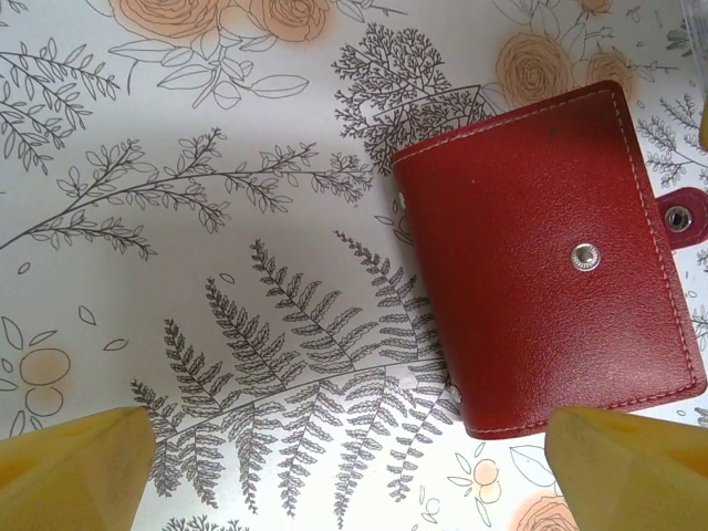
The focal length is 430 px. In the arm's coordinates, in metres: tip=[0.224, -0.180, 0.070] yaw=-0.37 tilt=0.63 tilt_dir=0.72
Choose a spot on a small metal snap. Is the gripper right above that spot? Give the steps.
Small metal snap: at (586, 254)
Spot straight below the gripper: (311, 381)
Gap right in the picture ≈ 0.082 m
Gap up in the picture ≈ 0.041 m
Picture right, in the arm's axes = (cos(yaw), sin(yaw)) = (cos(-0.37), sin(-0.37)) = (0.932, -0.362)
Picture up, in the arm's axes = (-sin(yaw), cos(yaw)) = (0.362, 0.932)
Move = gap right × picture right + gap up × picture up = 0.082 × (0.932, -0.362) + 0.041 × (0.362, 0.932) = (0.091, 0.009) m
Target = tip + move = (0.224, -0.180) + (0.091, 0.009) = (0.315, -0.171) m
Distance to move = √(0.091² + 0.009²) = 0.091 m
Lined up (within 0.02 m)? 0.091 ≥ 0.02, so no
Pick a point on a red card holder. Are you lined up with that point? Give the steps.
Red card holder: at (534, 215)
Spot straight below the gripper: (311, 381)
Gap right in the picture ≈ 0.066 m
Gap up in the picture ≈ 0.054 m
Picture right, in the arm's axes = (cos(yaw), sin(yaw)) = (cos(-0.37), sin(-0.37)) = (0.932, -0.362)
Picture up, in the arm's axes = (-sin(yaw), cos(yaw)) = (0.362, 0.932)
Move = gap right × picture right + gap up × picture up = 0.066 × (0.932, -0.362) + 0.054 × (0.362, 0.932) = (0.081, 0.026) m
Target = tip + move = (0.224, -0.180) + (0.081, 0.026) = (0.305, -0.154) m
Distance to move = √(0.081² + 0.026²) = 0.085 m
Lined up (within 0.02 m)? 0.085 ≥ 0.02, so no
